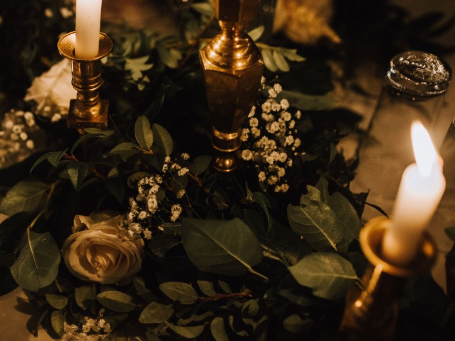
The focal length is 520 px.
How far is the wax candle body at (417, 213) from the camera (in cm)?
43.8
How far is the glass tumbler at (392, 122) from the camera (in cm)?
103.8
